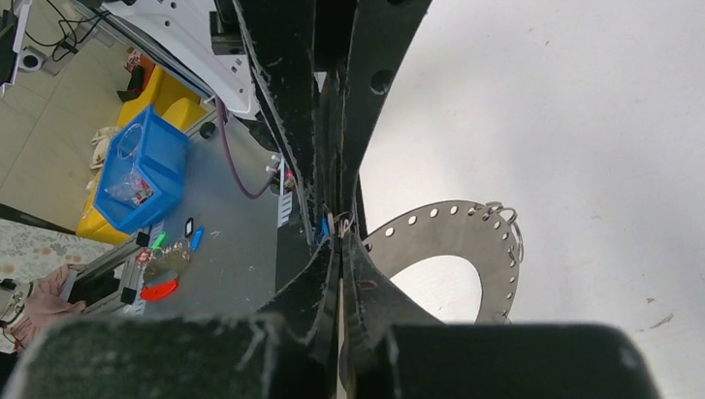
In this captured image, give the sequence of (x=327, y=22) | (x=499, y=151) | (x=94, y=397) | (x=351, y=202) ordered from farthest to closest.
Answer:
(x=499, y=151), (x=351, y=202), (x=327, y=22), (x=94, y=397)

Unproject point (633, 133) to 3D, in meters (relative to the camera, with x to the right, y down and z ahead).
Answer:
(0.252, -0.060, 0.375)

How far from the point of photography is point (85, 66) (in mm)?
2946

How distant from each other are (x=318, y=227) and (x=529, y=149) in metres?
0.329

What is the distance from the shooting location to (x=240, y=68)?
513mm

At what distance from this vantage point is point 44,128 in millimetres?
2565

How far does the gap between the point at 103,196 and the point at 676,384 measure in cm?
94.9

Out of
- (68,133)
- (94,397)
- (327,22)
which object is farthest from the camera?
(68,133)

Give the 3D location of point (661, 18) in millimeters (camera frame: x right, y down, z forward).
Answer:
(304, -178, 409)

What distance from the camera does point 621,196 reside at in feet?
1.176

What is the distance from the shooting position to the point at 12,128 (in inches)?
94.66

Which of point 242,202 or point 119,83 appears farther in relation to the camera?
point 119,83

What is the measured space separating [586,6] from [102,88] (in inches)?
131.93

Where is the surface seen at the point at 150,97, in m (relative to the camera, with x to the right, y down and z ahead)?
(-1.341, -0.681, 2.735)

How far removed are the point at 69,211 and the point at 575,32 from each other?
113.05 inches

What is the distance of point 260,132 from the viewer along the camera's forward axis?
0.597m

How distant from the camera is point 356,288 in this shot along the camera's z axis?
0.309 ft

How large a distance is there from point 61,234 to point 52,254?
12.8 cm

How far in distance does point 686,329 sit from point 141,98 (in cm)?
320.7

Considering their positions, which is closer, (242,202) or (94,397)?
(94,397)

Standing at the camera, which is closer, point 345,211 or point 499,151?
point 345,211

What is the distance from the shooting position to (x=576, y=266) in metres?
0.355

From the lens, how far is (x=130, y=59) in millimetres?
3268
